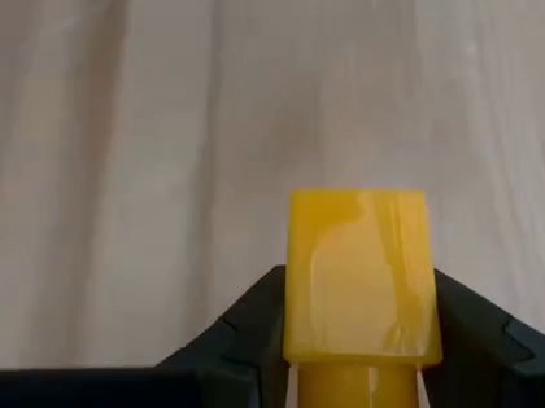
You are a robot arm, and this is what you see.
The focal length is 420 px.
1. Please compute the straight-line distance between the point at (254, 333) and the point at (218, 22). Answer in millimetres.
My estimate is 173mm.
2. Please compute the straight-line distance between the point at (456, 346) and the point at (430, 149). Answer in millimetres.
My estimate is 113mm.
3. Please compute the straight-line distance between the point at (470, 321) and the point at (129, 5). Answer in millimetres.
My estimate is 211mm.
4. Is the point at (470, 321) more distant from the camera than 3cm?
yes
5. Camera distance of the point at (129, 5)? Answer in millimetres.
I'd say 212mm.
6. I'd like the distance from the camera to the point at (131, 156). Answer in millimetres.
Maybe 184mm.
